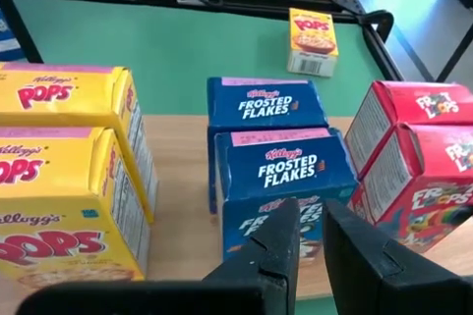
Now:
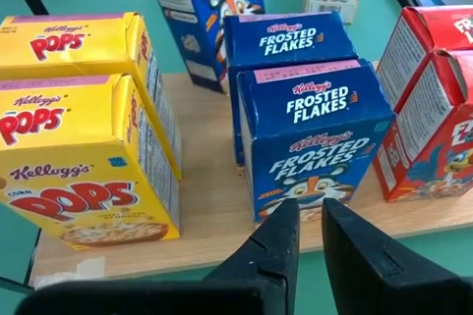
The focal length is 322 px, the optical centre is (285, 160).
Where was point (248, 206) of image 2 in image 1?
[218, 254]
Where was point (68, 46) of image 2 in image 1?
[55, 97]
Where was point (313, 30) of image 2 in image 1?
[289, 98]
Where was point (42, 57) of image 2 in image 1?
[28, 106]
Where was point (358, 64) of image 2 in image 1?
[328, 133]
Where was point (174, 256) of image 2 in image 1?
hidden
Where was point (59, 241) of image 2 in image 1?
[16, 284]
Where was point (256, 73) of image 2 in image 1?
[233, 135]
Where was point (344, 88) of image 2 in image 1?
[313, 156]
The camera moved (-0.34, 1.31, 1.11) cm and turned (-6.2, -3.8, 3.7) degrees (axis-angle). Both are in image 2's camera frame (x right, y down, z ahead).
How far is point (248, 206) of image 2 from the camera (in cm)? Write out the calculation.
Match in image 1: (218, 254)
Lens distortion: small
With the camera's turn undone = (218, 254) rotated by (6.2, 3.8, -3.7) degrees = (246, 220)
Disparity in y = 220 - 206 = 14 px
Pixels from centre = 220 - 160 = 60 px
Depth = (focal length * move down - pixels from centre * move ahead) / disparity = (322 * 1.31 - 60 * 1.11) / 14 = (421.82 - 66.6) / 14 = 355.22 / 14 = 25.4 cm
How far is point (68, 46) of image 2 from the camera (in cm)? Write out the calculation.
Match in image 1: (55, 97)
Lens distortion: small
With the camera's turn undone = (55, 97) rotated by (6.2, 3.8, -3.7) degrees = (76, 78)
Disparity in y = 78 - 46 = 32 px
Pixels from centre = 78 - 160 = -82 px
Depth = (focal length * move down - pixels from centre * move ahead) / disparity = (322 * 1.31 - (-82) * 1.11) / 32 = (421.82 - (-91.02)) / 32 = 512.84 / 32 = 16.0 cm
